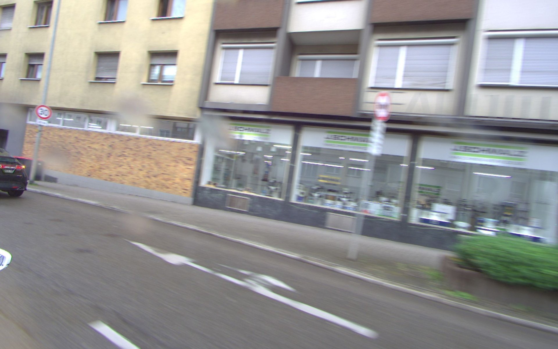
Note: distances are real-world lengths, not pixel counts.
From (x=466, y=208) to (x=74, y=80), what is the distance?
698 inches

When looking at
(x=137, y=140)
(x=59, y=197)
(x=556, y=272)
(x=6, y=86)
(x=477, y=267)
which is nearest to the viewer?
(x=556, y=272)

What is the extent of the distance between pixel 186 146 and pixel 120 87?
4.31 metres

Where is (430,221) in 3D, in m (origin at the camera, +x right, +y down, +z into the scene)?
(4.65, 1.17, 8.87)

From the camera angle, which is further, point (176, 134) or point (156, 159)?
point (176, 134)

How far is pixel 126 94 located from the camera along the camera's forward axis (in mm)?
12668

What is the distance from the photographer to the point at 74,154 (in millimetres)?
14215

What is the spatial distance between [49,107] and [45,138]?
1690 millimetres

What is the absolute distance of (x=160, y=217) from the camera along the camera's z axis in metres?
8.38

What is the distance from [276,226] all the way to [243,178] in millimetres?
6752

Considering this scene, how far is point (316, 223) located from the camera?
9877 millimetres

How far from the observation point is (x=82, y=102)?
44.6 ft

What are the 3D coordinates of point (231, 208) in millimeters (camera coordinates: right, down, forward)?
(-1875, 962, 10998)

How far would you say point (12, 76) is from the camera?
15506 mm

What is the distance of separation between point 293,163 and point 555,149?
7.45m

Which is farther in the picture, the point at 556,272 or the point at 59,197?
the point at 59,197

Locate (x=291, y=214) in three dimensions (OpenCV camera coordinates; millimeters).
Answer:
(381, 1103, 10192)

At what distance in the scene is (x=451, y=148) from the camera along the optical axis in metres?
8.70

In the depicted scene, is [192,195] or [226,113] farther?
[192,195]

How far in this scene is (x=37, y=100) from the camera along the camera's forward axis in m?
14.7

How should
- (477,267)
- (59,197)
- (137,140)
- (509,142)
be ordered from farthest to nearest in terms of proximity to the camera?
1. (137,140)
2. (59,197)
3. (509,142)
4. (477,267)

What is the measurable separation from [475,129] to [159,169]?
11608mm

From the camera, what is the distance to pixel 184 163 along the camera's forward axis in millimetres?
11919
